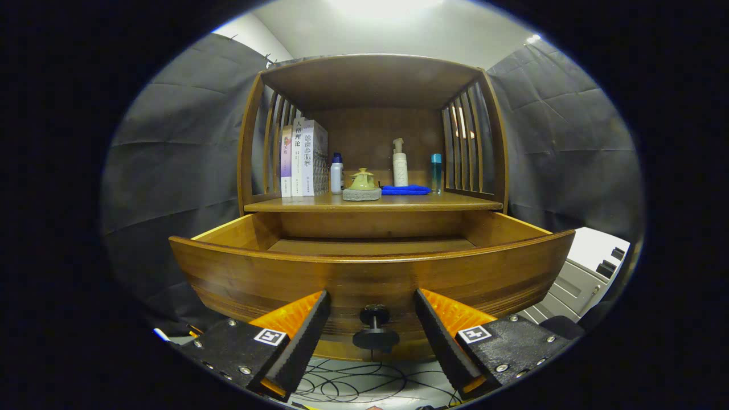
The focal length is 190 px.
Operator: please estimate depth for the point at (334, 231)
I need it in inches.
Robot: 17.7
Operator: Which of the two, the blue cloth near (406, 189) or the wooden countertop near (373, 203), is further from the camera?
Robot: blue cloth
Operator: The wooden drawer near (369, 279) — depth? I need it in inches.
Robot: 5.5
